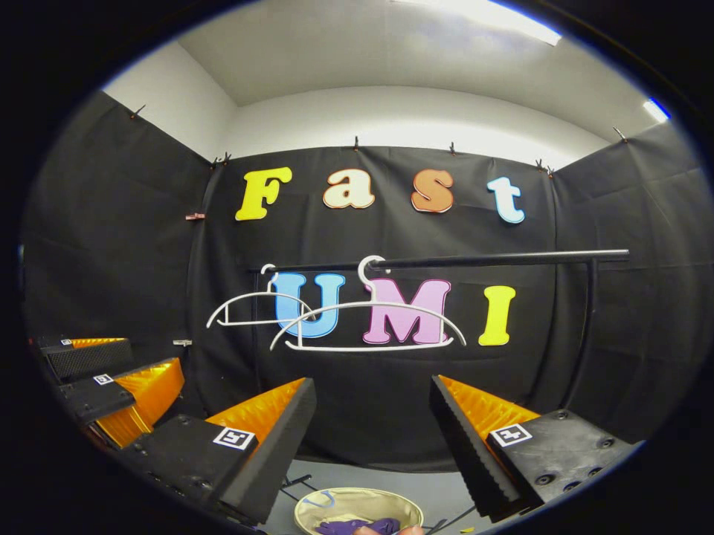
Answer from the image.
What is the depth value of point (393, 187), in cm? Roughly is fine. 104
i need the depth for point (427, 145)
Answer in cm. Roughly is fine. 115
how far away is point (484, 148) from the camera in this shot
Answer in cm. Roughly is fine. 114
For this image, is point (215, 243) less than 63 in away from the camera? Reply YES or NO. YES.
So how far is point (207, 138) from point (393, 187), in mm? 1455
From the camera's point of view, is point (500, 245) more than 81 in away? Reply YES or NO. NO.
